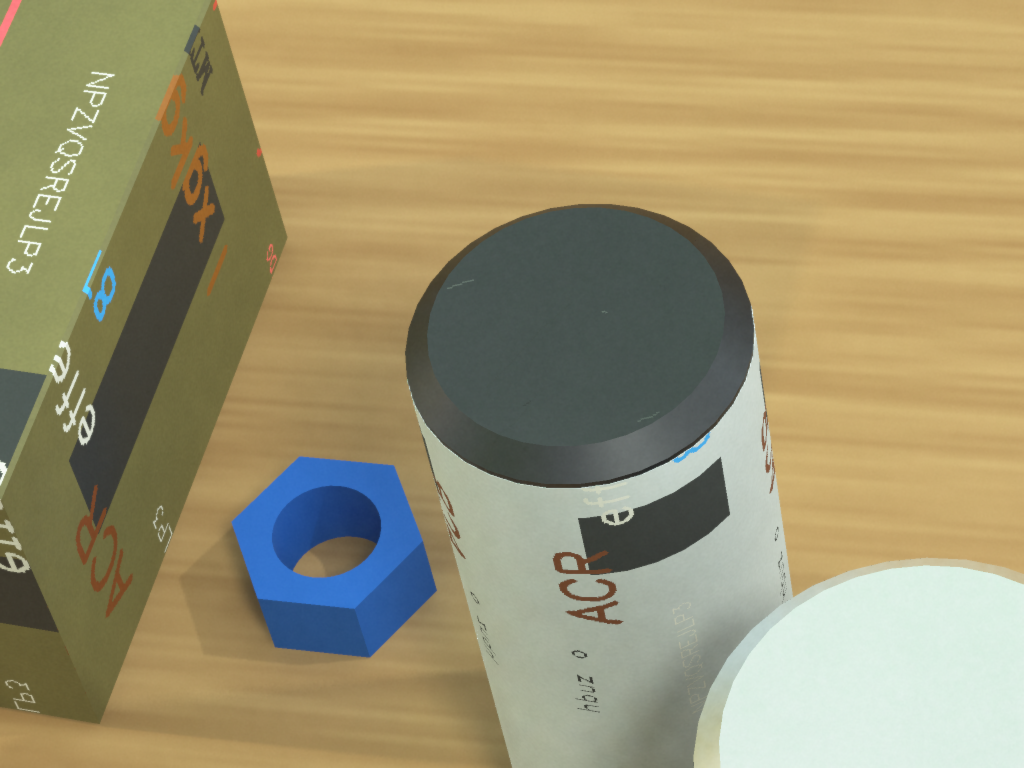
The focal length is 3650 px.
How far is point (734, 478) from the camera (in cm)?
55.3
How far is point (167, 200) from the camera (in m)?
0.67
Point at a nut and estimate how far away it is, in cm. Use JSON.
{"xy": [321, 516], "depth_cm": 68.9}
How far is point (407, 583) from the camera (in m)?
0.67
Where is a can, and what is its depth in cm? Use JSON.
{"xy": [600, 475], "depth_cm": 53.4}
